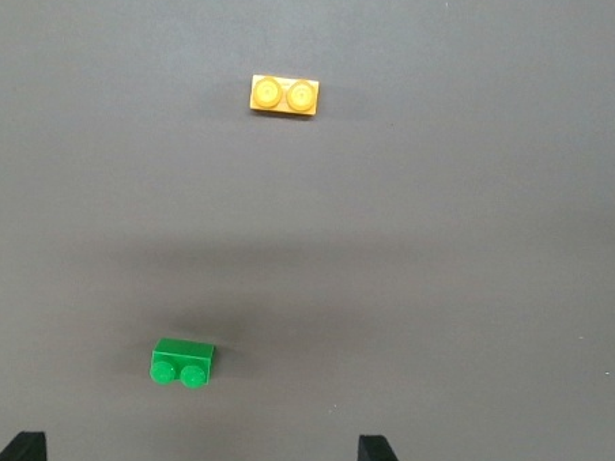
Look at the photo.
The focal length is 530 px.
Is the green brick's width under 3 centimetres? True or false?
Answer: false
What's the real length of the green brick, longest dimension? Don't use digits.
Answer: six centimetres
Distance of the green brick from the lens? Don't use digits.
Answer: fifty-six centimetres
